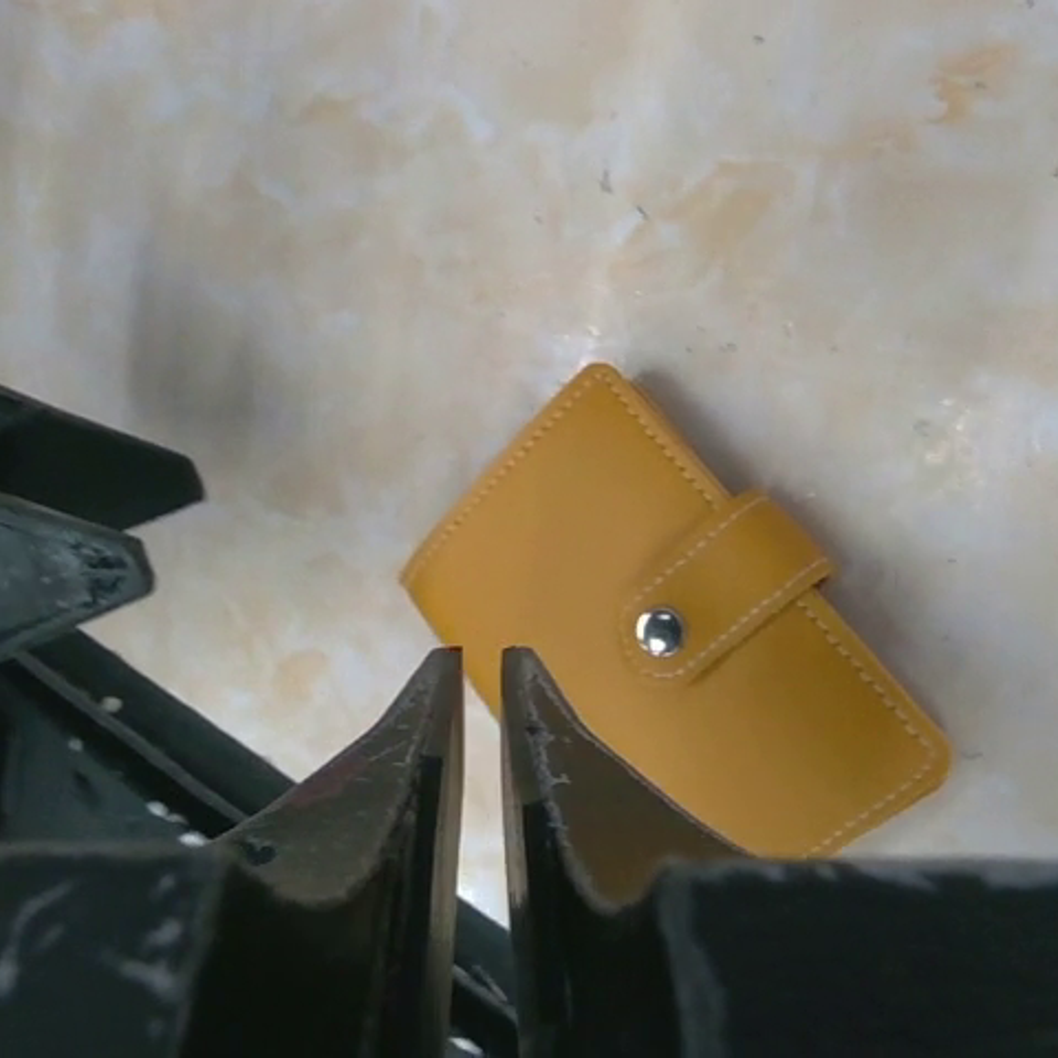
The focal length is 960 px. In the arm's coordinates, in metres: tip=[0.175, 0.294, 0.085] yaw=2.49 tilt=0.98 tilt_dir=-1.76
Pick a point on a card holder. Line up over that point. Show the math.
Card holder: pixel (594, 560)
Going straight down, the gripper lands at: (627, 632)
Error right in the image ≈ -0.010 m
Error up in the image ≈ 0.014 m
Image right, in the arm's axes = (cos(yaw), sin(yaw)) = (cos(2.49), sin(2.49)) = (-0.795, 0.606)
Image up, in the arm's axes = (-sin(yaw), cos(yaw)) = (-0.606, -0.795)
Move = error right · image right + error up · image up = -0.010 · (-0.795, 0.606) + 0.014 · (-0.606, -0.795) = (-0.001, -0.017) m
Goal = tip + move = (0.175, 0.294) + (-0.001, -0.017) = (0.174, 0.277) m
Length of the move = √((-0.001)² + (-0.017)²) = 0.017 m
Already lined up (within 0.02 m)? 0.017 < 0.02, so yes
